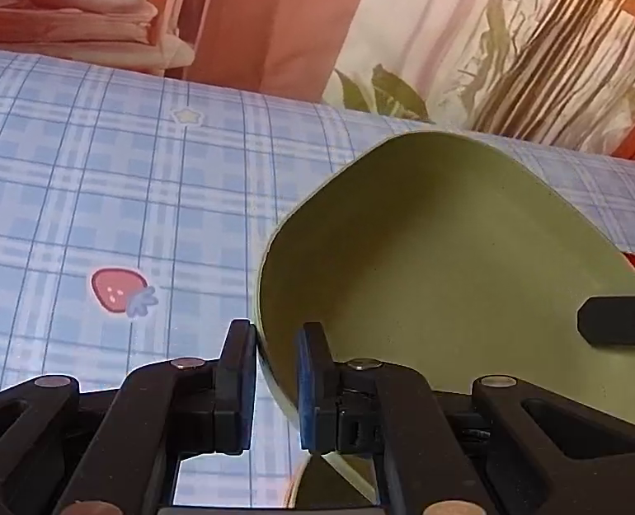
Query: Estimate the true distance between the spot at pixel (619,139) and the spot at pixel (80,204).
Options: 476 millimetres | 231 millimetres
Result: 476 millimetres
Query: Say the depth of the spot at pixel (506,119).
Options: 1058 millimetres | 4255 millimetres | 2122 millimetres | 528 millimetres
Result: 528 millimetres
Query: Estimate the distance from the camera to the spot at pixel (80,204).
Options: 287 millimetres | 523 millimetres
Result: 287 millimetres
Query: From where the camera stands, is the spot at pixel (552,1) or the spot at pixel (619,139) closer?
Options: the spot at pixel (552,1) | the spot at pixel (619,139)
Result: the spot at pixel (552,1)
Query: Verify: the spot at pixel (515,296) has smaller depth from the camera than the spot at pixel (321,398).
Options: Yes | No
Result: No
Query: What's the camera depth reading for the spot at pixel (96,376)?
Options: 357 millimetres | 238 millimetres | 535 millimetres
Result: 238 millimetres
